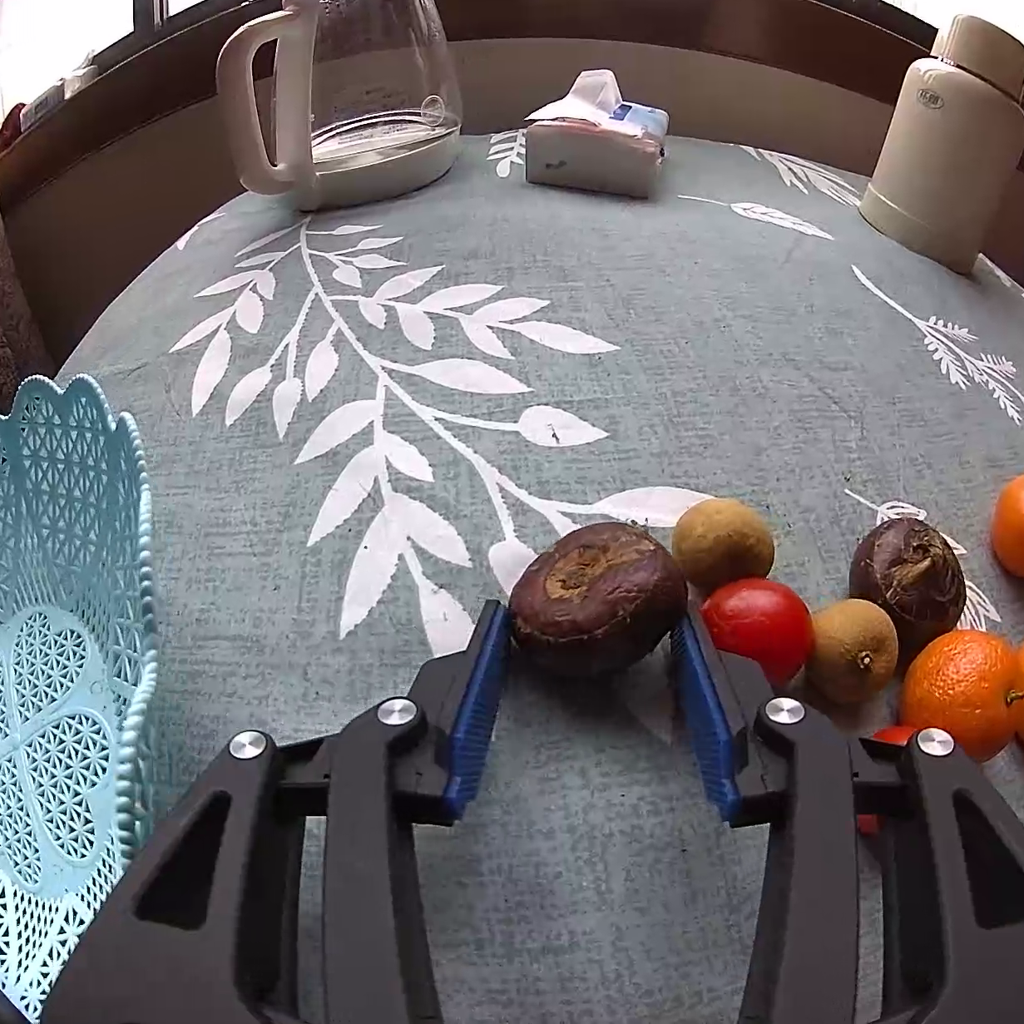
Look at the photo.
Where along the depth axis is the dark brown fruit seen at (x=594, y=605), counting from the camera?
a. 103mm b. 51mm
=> a. 103mm
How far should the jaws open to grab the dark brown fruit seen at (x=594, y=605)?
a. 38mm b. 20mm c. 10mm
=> a. 38mm
